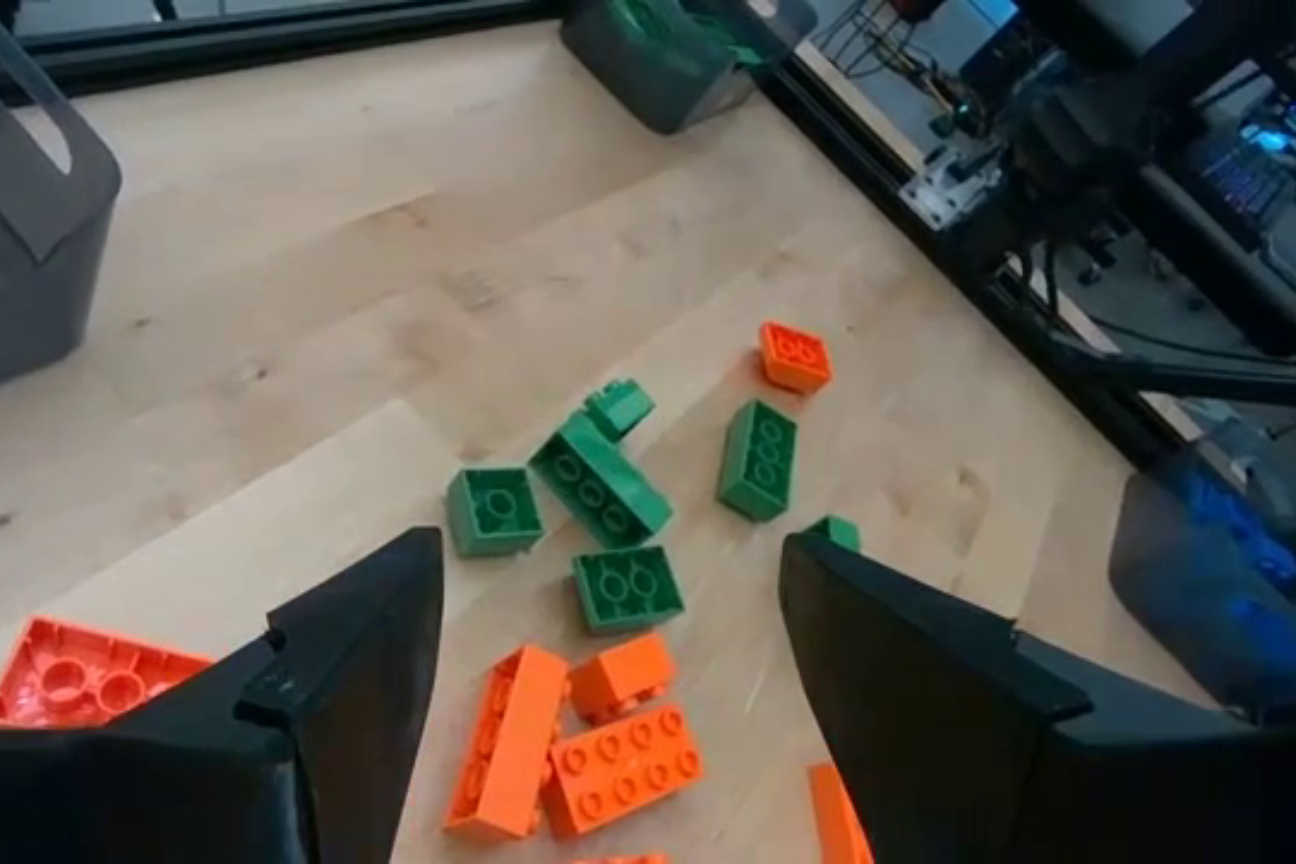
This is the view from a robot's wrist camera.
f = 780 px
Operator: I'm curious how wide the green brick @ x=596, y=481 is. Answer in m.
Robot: 0.037 metres
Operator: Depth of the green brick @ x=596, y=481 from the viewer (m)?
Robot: 0.358 metres
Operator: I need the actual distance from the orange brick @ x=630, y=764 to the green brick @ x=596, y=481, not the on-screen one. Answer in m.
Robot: 0.122 metres
